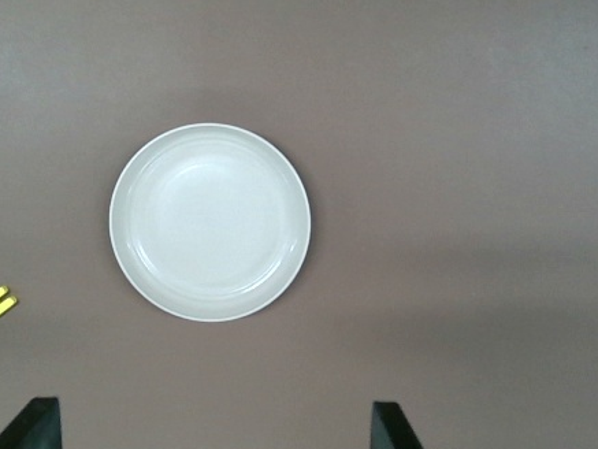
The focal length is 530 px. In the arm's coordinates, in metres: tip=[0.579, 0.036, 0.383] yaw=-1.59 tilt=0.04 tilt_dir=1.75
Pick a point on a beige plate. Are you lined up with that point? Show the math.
Beige plate: at (210, 222)
Going straight down, the gripper lands at: (255, 232)
Offset right in the image ≈ -0.046 m
Offset up in the image ≈ 0.011 m
Image right, in the arm's axes = (cos(yaw), sin(yaw)) = (cos(-1.59), sin(-1.59)) = (-0.019, -1.000)
Image up, in the arm's axes = (-sin(yaw), cos(yaw)) = (1.000, -0.019)
Move = offset right × image right + offset up × image up = -0.046 × (-0.019, -1.000) + 0.011 × (1.000, -0.019) = (0.012, 0.046) m
Target = tip + move = (0.579, 0.036) + (0.012, 0.046) = (0.591, 0.082) m
Distance to move = √(0.012² + 0.046²) = 0.048 m
Lined up (within 0.02 m)? 0.048 ≥ 0.02, so no
